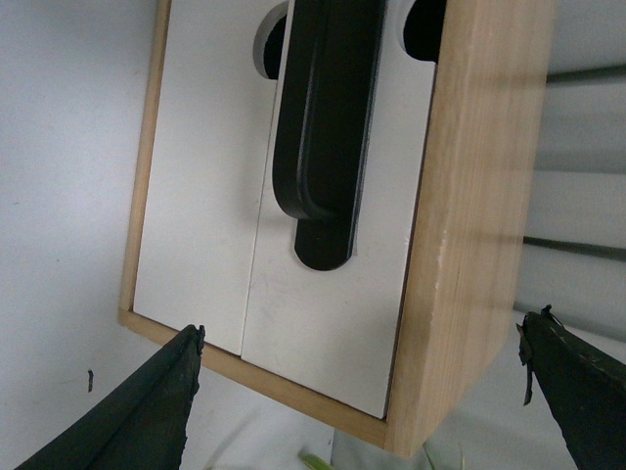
### For alignment with the long black handle at (323, 131), how should the TCP move sideways and vertically in the tool frame?
left 0.2 inches, up 1.2 inches

### Would a 2.3 inches advance of the TCP along its approach vector fall short of the long black handle at (323, 131)? Yes or no?
yes

